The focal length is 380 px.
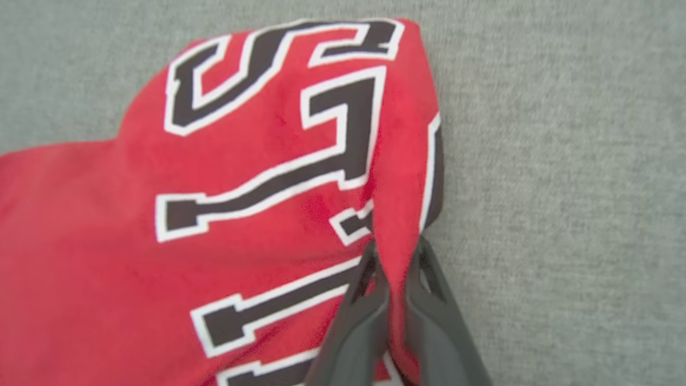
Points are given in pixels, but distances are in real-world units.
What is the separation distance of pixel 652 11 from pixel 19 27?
0.934 ft

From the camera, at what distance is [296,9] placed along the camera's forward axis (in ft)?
0.515

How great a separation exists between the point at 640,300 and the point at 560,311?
22 mm

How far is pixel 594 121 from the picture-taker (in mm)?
112

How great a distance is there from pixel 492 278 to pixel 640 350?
44 mm

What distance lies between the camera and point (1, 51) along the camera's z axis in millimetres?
204

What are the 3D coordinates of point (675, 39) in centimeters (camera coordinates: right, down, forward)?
(11.0, -5.1, 11.4)

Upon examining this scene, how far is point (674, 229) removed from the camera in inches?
3.84

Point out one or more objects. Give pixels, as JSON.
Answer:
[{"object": "cloth", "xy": [395, 241]}, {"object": "lettering", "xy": [279, 184]}]

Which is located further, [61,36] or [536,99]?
[61,36]

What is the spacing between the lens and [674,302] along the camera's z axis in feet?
0.304

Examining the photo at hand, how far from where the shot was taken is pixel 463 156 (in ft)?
0.394

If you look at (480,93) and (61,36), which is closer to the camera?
(480,93)

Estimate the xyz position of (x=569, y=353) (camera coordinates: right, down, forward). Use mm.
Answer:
(63, 45, 97)

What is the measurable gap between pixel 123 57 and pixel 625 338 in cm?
21.6

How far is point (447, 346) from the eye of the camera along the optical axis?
0.219ft

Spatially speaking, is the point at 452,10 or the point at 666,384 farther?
the point at 452,10

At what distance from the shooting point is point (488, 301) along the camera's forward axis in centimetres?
10.6
